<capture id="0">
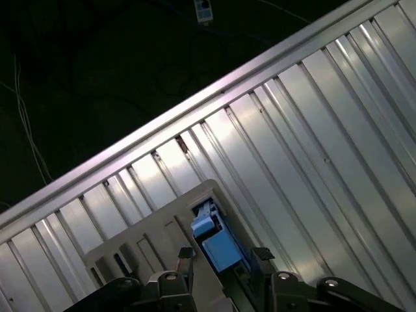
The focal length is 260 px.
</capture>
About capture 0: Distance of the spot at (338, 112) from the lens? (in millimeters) roughly 357 mm
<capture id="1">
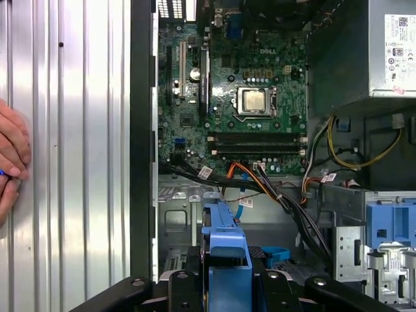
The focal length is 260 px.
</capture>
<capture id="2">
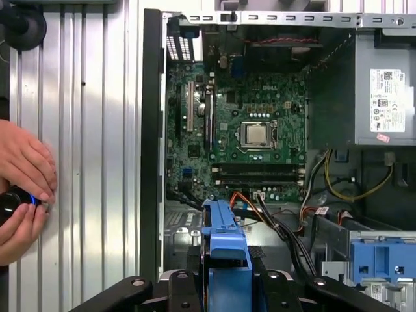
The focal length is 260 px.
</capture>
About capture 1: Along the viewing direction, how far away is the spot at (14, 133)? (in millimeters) roughly 392 mm
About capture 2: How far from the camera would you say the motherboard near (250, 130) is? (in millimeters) roughly 454 mm
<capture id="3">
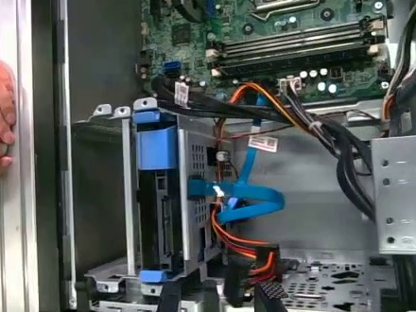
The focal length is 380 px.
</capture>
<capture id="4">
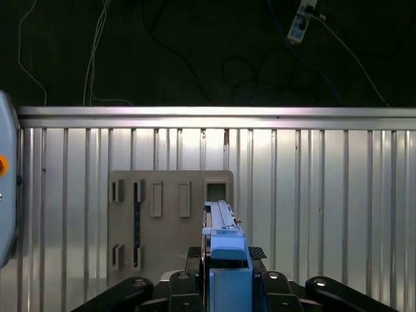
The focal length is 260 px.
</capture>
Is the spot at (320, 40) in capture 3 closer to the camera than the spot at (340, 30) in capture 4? yes
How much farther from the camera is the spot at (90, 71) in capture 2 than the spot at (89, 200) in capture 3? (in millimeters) 177 mm
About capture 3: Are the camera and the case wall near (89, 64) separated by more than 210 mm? yes
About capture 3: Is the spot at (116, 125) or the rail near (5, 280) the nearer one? the spot at (116, 125)
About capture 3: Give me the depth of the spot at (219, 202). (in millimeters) roughly 314 mm
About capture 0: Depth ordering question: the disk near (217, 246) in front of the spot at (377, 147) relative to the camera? yes
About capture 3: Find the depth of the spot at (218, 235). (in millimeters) roughly 300 mm
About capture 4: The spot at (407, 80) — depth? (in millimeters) roughly 1252 mm
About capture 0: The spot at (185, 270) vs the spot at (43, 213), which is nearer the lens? the spot at (185, 270)
